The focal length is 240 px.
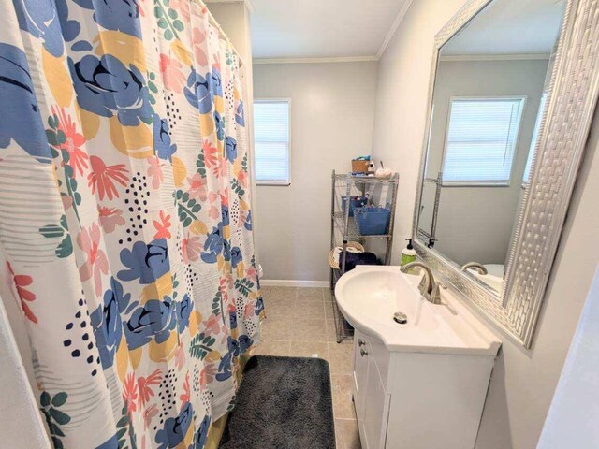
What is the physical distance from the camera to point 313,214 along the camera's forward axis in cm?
271

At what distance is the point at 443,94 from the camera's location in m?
1.10

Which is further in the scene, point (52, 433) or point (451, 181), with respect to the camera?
point (451, 181)

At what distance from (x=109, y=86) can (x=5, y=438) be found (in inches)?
25.5

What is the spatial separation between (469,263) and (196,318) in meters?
1.08

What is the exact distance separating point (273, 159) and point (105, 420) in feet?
7.97

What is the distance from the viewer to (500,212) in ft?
2.53

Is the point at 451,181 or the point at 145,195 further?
the point at 451,181

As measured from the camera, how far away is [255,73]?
2.46m

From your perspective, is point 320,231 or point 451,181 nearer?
point 451,181

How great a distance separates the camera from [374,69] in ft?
7.72

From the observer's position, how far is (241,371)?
5.61ft

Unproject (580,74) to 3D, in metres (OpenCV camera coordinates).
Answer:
(0.62, -0.33, 0.53)

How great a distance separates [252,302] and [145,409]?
93cm

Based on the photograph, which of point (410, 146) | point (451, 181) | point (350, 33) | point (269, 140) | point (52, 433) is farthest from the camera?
point (269, 140)

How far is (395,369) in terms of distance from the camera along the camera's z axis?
2.57 feet

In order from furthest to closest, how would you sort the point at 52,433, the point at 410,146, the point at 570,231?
the point at 410,146, the point at 570,231, the point at 52,433

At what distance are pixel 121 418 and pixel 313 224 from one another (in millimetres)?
2293

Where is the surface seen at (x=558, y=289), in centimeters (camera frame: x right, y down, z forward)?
(60, 15, 56)

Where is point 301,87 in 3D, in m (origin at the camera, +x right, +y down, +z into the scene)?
(0.02, -1.40, 2.44)

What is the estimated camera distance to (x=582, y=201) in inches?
20.3

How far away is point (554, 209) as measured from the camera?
1.86 ft

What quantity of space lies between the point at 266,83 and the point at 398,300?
2.39 metres
